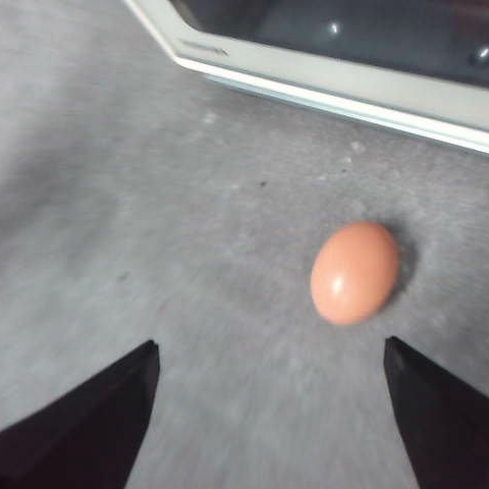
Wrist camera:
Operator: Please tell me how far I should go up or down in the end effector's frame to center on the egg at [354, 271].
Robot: It's 29 mm down in the gripper's frame.
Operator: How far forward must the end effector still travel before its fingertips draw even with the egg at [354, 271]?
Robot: 114 mm from the fingertips.
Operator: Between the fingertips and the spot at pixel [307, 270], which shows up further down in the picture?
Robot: The fingertips are further down in the picture.
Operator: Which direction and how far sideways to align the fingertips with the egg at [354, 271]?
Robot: About 43 mm to the right.
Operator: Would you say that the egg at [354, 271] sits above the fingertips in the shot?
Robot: Yes.
